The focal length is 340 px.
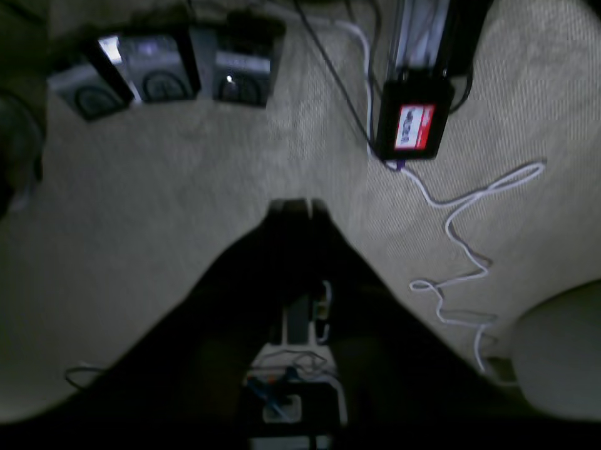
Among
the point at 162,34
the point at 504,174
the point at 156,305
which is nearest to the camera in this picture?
the point at 162,34

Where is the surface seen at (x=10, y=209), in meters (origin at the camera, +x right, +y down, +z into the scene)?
(-0.672, -0.036, 0.766)

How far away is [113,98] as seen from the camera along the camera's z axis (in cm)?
56.3

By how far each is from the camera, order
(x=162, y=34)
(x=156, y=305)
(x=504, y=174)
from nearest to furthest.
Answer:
(x=162, y=34), (x=504, y=174), (x=156, y=305)

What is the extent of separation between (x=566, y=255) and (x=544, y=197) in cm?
27.2

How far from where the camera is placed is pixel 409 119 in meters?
0.545

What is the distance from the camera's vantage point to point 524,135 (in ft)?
2.250

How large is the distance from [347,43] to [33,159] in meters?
0.650

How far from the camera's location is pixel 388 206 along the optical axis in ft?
2.644

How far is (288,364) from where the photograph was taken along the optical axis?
52.44 inches

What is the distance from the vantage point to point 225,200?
0.777 meters

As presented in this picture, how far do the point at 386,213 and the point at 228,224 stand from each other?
1.257 feet

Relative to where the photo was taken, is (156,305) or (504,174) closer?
(504,174)

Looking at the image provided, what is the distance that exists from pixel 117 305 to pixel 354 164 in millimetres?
857

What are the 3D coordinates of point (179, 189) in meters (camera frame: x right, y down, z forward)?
(-0.269, -0.078, 0.750)

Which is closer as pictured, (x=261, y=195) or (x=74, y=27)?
(x=74, y=27)

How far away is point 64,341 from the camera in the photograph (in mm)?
1199

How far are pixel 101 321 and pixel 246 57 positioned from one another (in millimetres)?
1016

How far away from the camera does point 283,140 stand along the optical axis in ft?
2.212

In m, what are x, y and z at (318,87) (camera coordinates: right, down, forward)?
(0.032, -0.241, 0.600)

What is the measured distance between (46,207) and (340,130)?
68.7 centimetres

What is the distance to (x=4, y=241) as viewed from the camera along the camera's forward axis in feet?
2.762
